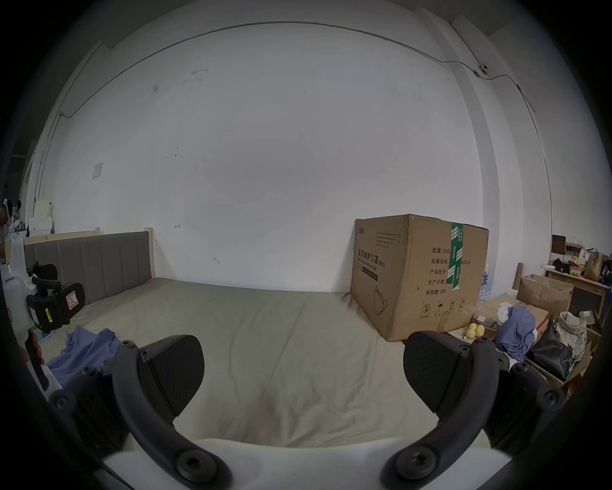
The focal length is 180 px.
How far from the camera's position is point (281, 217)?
3.739 ft

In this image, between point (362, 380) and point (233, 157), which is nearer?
point (362, 380)

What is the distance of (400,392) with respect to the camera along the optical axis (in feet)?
1.128

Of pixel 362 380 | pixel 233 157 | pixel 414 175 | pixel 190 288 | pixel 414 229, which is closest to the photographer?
pixel 362 380

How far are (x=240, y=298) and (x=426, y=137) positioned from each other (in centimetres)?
185.0

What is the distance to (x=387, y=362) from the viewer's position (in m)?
0.481

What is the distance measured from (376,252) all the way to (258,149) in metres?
0.973

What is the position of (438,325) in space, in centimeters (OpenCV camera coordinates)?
(58.3, 35.1, 61.0)

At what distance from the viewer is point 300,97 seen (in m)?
1.053

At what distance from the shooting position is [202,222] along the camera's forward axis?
110.6cm

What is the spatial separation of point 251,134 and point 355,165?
0.756 m

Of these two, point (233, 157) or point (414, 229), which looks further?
point (233, 157)

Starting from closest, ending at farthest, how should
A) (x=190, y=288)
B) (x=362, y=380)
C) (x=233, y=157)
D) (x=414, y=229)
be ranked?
(x=362, y=380) → (x=414, y=229) → (x=190, y=288) → (x=233, y=157)

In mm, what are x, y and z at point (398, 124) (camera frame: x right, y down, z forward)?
(738, -964, 1110)

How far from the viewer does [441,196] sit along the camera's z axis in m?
1.191

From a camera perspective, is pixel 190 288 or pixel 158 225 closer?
pixel 190 288

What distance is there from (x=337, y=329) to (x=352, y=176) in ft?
3.088

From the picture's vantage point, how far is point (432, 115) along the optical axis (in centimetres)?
111.1

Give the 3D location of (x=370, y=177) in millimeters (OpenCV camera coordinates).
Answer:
(446, -471, 1145)

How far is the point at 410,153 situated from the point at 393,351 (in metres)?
1.345

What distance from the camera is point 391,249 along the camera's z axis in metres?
0.686

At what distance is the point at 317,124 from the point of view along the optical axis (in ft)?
3.563

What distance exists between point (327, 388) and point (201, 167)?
1.395 metres
